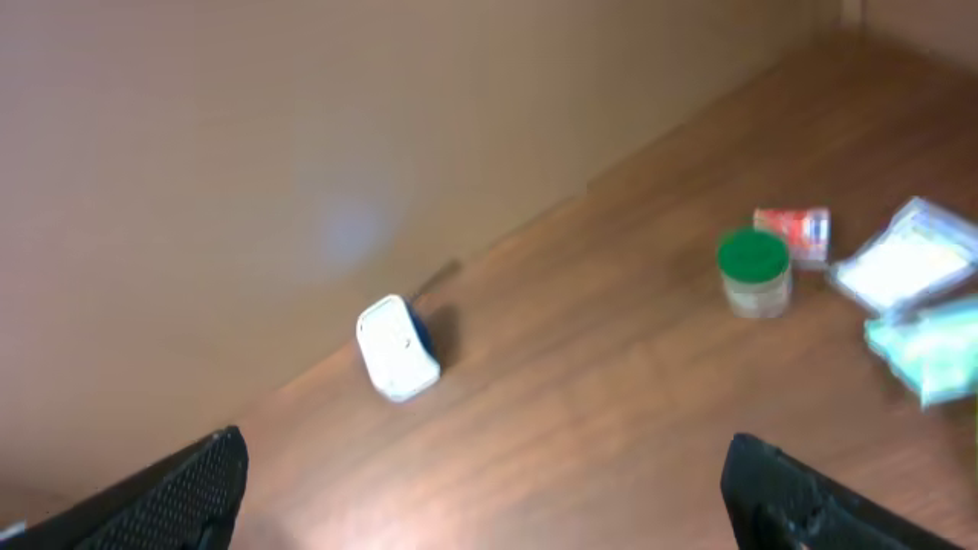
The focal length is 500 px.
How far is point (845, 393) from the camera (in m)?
0.473
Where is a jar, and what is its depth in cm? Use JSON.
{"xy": [751, 274], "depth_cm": 49.7}
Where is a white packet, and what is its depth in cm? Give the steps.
Location: (905, 262)
Edges: (862, 305), (963, 218)
Size in pixels = √((963 - 862)² + (305 - 218)²) = 133 px
Actual size ≈ 13.7 cm
Depth = focal length · actual size / size in pixels = 500 · 13.7 / 133 = 51.5 cm
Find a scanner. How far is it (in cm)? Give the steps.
Location: (401, 350)
Edges: (377, 301), (415, 394)
Size in pixels = √((415 - 377)² + (394 - 301)²) = 100 px
Actual size ≈ 15.3 cm
Depth = focal length · actual size / size in pixels = 500 · 15.3 / 100 = 76.5 cm
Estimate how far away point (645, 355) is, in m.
0.598
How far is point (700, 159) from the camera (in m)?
0.716
